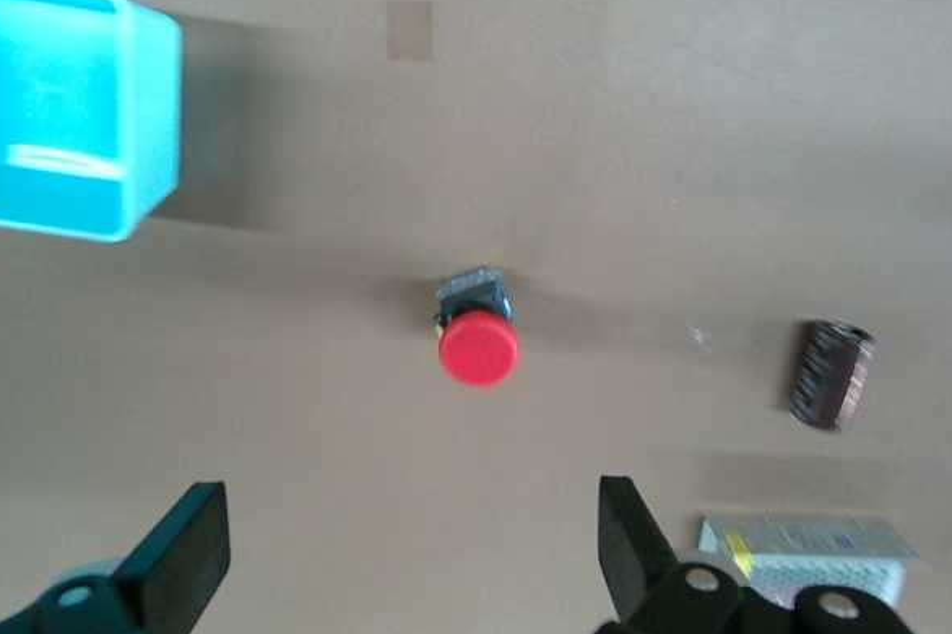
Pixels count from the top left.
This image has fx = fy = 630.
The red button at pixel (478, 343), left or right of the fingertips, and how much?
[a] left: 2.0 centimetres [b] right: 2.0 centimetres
b
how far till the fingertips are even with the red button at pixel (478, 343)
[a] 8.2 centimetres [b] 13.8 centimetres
b
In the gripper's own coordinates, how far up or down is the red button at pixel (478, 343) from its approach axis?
up: 0.8 centimetres
